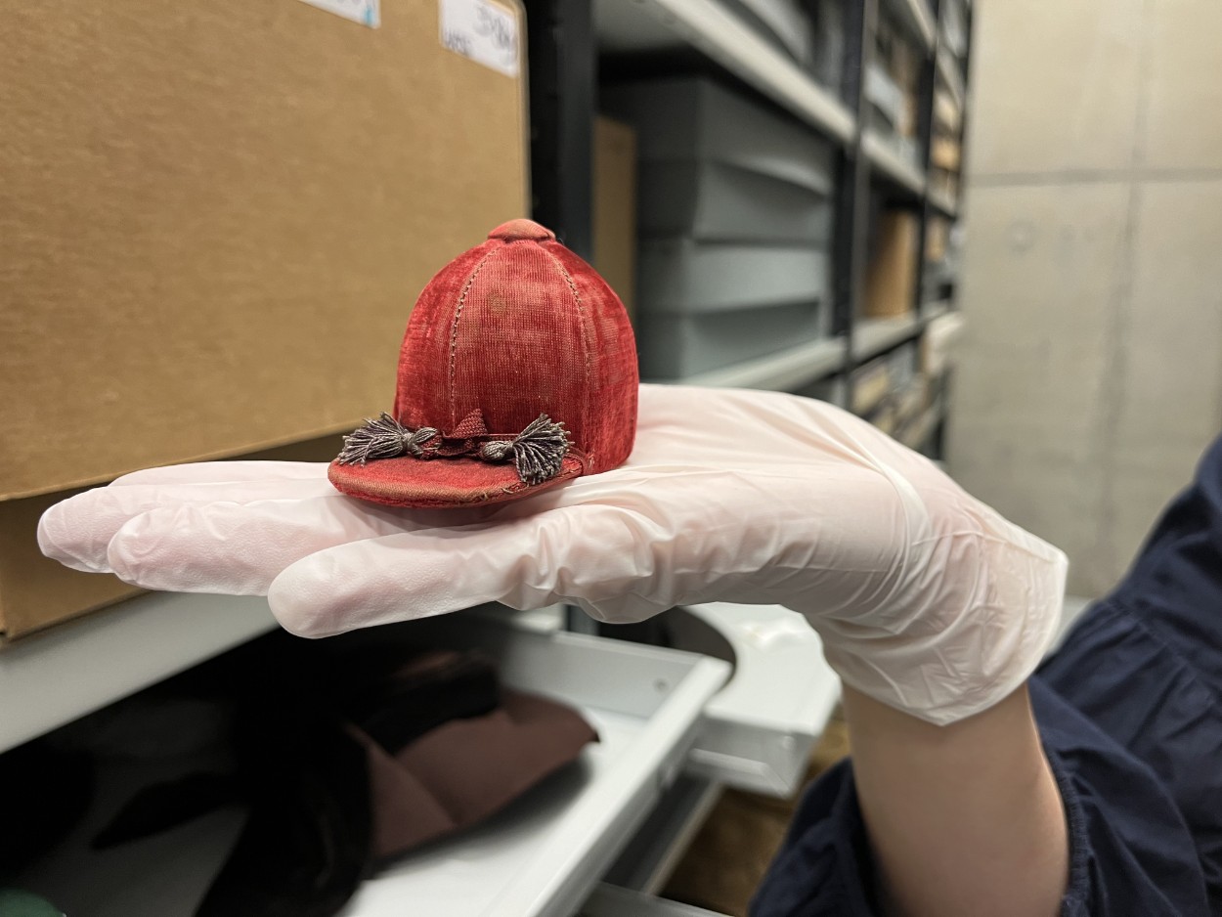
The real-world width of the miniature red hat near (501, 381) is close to 5.2 cm.
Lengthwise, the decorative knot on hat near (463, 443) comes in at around 4.5 cm.
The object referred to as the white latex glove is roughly 21.1 cm long.
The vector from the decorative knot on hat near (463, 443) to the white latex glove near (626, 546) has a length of 4.1 cm.
